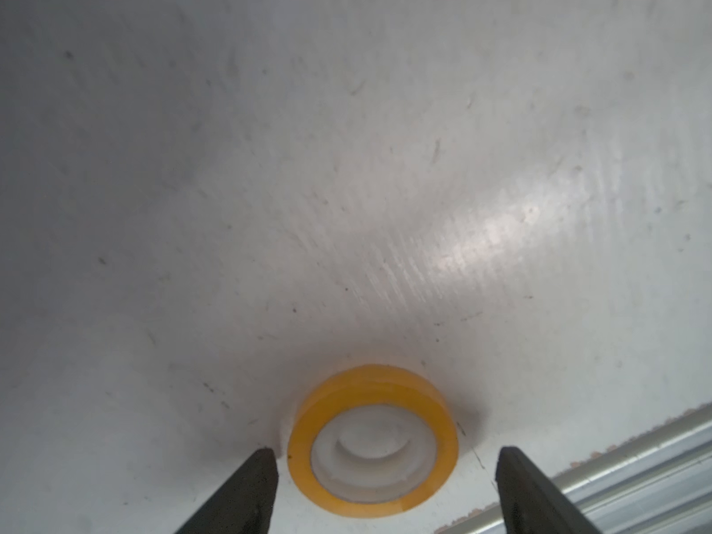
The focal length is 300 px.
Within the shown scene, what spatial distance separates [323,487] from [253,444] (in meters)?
0.03

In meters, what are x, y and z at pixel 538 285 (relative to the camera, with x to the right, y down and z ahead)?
(0.052, 0.005, 0.083)

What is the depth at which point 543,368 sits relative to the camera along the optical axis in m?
0.09

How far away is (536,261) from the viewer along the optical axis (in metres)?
0.08

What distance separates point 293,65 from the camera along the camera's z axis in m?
0.07

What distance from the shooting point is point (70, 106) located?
0.231ft

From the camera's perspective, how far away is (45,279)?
0.265 ft

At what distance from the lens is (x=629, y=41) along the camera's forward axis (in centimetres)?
6.6

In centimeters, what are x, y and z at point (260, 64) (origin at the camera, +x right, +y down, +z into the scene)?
(-2.0, -4.0, 6.8)

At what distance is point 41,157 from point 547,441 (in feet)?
0.54

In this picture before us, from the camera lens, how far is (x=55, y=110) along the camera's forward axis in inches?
2.77

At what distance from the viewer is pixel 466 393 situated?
0.307ft

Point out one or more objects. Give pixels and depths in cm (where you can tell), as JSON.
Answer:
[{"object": "yellow tape ring", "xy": [374, 455]}, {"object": "desk", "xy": [337, 185], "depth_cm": 7.5}]

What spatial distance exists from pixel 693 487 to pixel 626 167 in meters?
0.14

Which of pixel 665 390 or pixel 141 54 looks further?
pixel 665 390

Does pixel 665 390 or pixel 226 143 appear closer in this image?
pixel 226 143

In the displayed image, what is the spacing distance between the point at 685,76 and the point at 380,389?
0.334 ft
